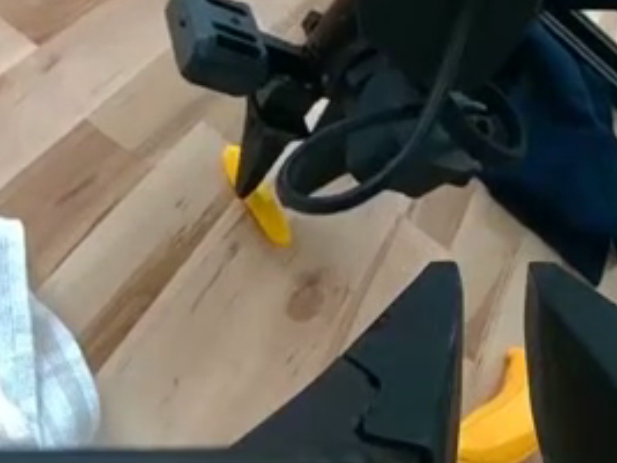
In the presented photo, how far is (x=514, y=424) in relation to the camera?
0.417 m

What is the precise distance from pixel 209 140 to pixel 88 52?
0.269 feet

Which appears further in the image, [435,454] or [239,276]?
[239,276]

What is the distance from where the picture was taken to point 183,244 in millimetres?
412

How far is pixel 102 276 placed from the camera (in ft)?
1.261

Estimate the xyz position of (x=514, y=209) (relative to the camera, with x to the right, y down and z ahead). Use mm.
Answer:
(157, -16, 556)

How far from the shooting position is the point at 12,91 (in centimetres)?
40.9

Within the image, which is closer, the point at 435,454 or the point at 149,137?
the point at 435,454

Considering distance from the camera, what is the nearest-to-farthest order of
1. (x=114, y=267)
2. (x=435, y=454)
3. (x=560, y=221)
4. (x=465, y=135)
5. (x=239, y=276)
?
(x=435, y=454) < (x=465, y=135) < (x=114, y=267) < (x=239, y=276) < (x=560, y=221)

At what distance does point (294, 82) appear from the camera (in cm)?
35.5

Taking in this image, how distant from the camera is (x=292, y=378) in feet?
1.329

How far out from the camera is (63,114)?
1.367 feet

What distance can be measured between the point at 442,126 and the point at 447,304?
0.778 ft

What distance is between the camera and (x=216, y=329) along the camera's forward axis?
398 millimetres

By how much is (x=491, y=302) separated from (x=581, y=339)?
17.13 inches

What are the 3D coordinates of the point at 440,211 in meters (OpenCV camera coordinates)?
(0.093, -0.014, 0.518)

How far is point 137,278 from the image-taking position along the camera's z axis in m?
0.392

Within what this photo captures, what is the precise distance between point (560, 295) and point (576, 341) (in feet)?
0.045

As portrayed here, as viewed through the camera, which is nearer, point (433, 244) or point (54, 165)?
point (54, 165)

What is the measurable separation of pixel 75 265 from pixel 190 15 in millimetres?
133

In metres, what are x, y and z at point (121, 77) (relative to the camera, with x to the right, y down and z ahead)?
(-0.105, -0.088, 0.445)

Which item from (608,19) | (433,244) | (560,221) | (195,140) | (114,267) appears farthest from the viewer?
(608,19)

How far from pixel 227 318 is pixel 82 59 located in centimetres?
16.8
